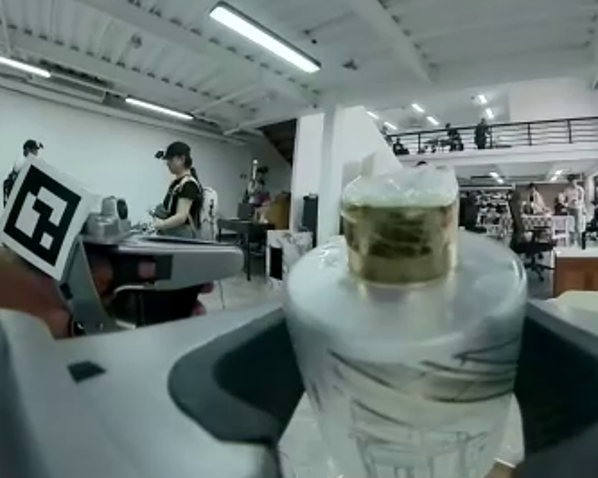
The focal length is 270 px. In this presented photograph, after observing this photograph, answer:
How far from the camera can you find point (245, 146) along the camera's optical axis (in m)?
6.29

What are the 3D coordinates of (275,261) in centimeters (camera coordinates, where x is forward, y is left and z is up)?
(409.8, 32.8, -31.5)

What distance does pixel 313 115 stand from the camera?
434.6 cm

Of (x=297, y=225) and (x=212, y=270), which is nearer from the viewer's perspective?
(x=212, y=270)

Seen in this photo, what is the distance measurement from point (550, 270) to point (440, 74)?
9.743 ft

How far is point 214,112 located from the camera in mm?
5072

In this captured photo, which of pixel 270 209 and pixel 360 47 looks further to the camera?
pixel 270 209

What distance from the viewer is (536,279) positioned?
8.169ft

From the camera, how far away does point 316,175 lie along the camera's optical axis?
456.0cm

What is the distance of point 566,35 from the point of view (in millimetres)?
1192

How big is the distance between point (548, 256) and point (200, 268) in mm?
4143

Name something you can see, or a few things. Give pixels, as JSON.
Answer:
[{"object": "container", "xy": [406, 367]}]

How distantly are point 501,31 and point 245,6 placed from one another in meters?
2.48

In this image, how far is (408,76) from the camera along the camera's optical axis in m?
2.74

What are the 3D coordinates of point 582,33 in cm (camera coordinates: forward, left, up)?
(106.4, -248.6, 182.1)

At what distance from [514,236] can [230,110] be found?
5267 millimetres

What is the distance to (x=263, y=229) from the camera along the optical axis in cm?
465.1

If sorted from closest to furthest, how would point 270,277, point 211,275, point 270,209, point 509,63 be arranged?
1. point 211,275
2. point 509,63
3. point 270,277
4. point 270,209
